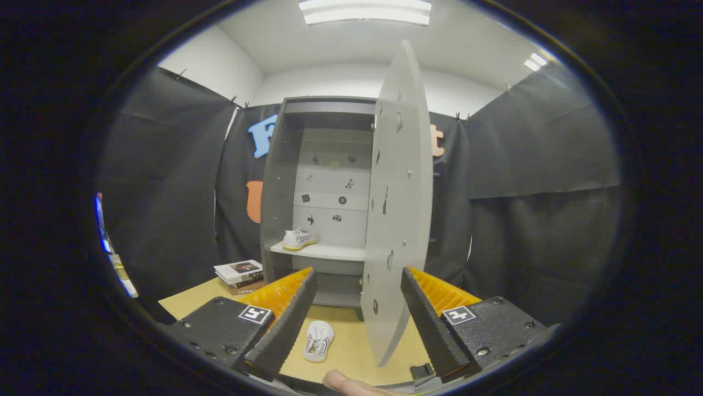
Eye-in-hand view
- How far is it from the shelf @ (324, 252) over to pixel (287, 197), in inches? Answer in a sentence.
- The straight-line distance between the shelf @ (324, 252) and pixel (287, 197) is 12.2 inches.
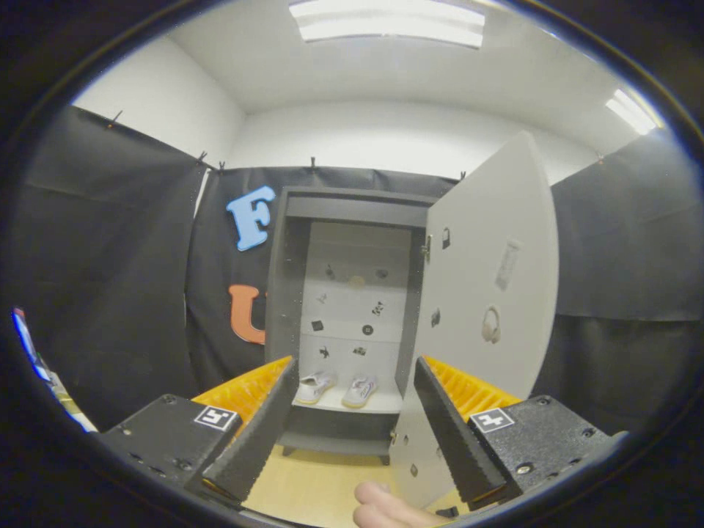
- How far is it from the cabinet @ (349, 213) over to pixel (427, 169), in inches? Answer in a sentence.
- The straight-line distance between the cabinet @ (349, 213) and pixel (427, 169) is 36.5 inches.
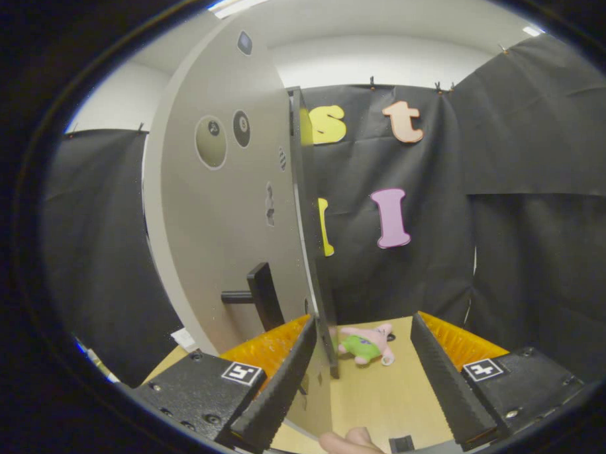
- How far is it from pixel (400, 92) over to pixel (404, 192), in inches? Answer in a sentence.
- The straight-line distance between pixel (400, 92) and pixel (404, 192) is 25.1 inches.
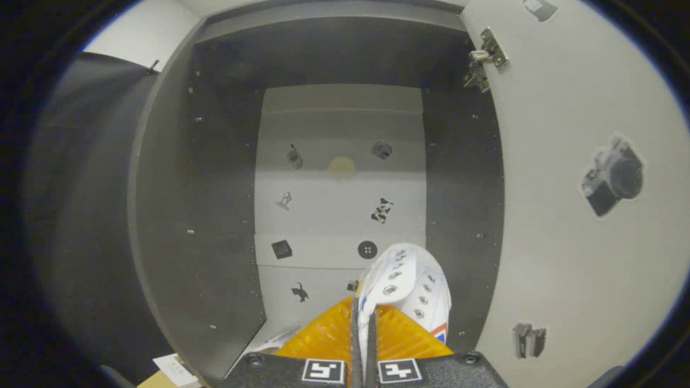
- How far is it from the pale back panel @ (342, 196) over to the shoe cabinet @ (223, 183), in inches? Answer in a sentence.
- The straight-line distance between the pale back panel @ (342, 196) and the shoe cabinet @ (223, 183) is 8.0 inches.
